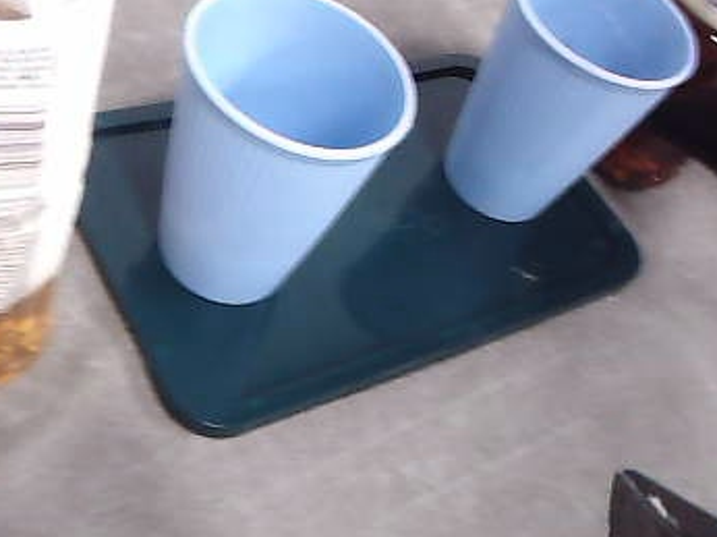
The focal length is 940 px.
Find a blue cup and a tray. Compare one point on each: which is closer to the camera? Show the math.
Blue cup: at (589, 71), depth ≈ 37.6 cm
Tray: at (413, 278), depth ≈ 42.4 cm
Comparison: 37.6 < 42.4
Answer: blue cup
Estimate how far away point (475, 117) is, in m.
0.435
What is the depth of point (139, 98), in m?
0.440
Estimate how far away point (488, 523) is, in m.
0.369
